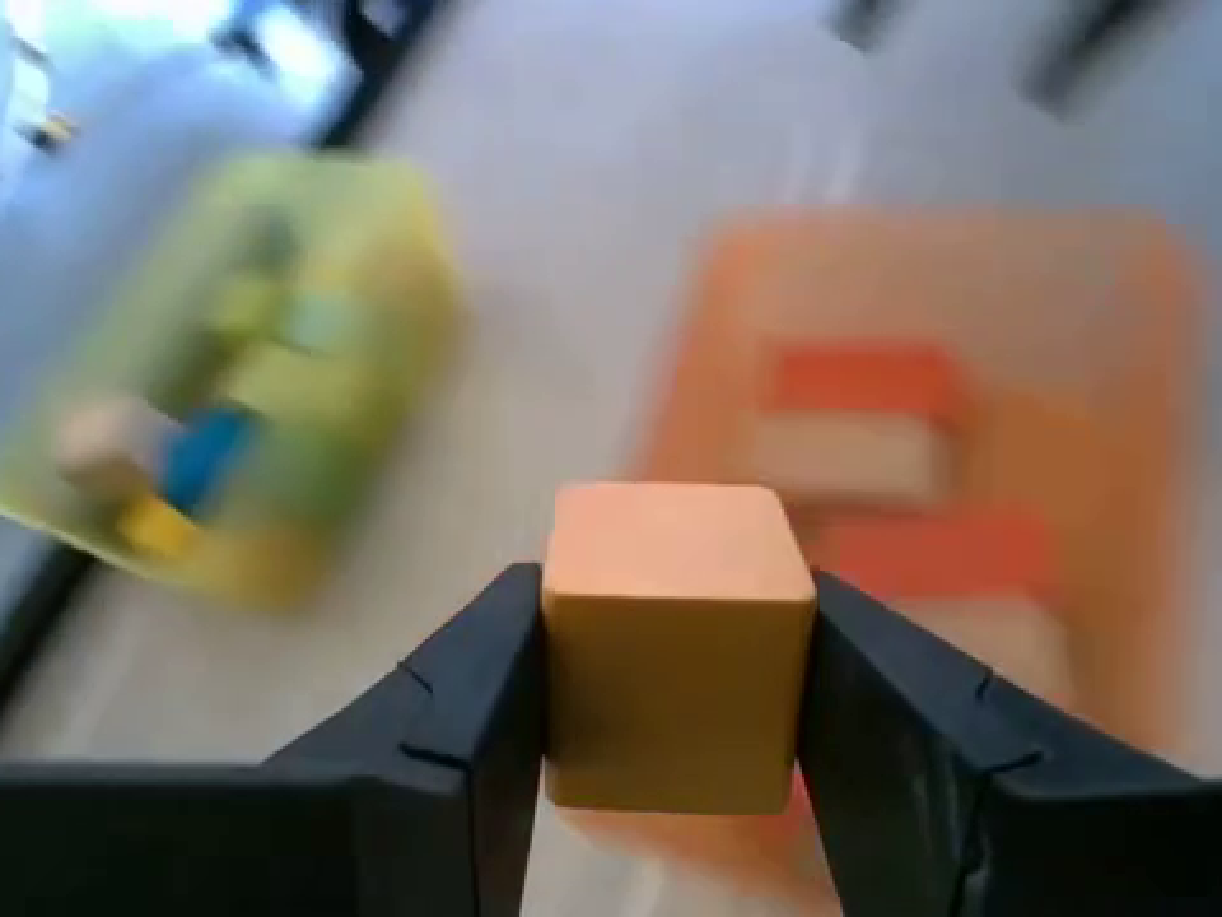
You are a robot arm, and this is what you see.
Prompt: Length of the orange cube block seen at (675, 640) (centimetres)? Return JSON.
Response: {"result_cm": 4.1}

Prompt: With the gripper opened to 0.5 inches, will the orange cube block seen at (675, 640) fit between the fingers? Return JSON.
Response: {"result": false}

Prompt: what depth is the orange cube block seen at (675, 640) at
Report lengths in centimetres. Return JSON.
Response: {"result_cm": 8.8}

